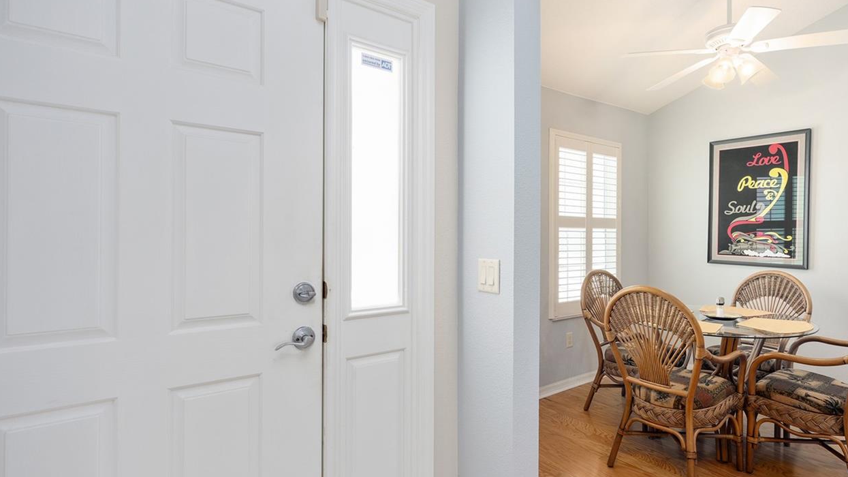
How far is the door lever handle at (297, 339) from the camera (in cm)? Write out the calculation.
Edge pixels: (276, 351), (306, 326)
Real size ≈ 11.8 cm
Size in the image = sqrt((306 - 276)^2 + (351 - 326)^2) = 39 px
Focal length ≈ 450 px
Depth = focal length * real size / size in the image = 450 * 11.8 / 39 = 136.2 cm
